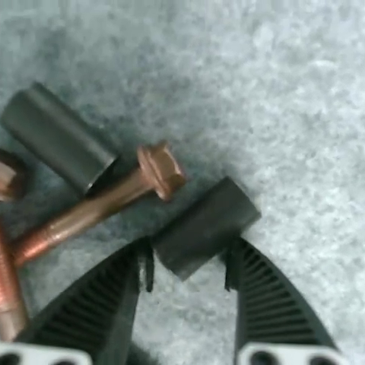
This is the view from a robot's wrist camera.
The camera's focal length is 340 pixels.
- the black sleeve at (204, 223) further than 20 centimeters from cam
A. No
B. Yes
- A. No
